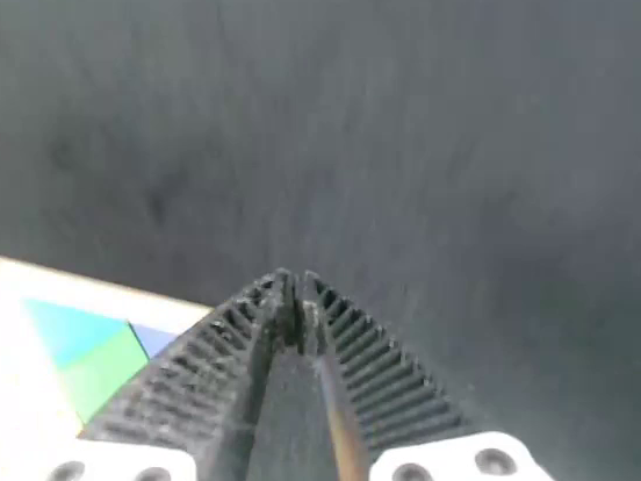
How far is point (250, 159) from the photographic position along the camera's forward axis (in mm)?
255

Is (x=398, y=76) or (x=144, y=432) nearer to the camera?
(x=144, y=432)

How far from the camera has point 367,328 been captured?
10.9cm

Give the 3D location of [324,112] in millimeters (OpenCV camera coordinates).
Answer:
(2, -64, 259)

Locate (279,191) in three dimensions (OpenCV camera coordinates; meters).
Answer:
(-0.020, -0.024, 0.253)

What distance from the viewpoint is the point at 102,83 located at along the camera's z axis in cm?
23.4

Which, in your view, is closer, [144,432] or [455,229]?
[144,432]

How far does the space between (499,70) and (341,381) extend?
221mm

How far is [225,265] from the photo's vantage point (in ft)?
0.81

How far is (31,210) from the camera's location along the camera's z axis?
0.23m

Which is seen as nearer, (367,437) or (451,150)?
(367,437)

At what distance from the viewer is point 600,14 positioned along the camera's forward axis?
270mm

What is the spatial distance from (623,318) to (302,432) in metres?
0.16

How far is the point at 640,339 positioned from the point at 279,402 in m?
0.17

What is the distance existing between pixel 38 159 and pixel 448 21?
8.18 inches

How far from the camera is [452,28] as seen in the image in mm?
269

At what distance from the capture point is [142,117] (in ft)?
0.76

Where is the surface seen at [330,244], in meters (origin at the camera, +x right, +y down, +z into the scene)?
(0.005, 0.002, 0.249)

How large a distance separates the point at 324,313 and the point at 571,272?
0.587ft

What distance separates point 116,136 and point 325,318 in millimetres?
162

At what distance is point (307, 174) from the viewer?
0.833ft
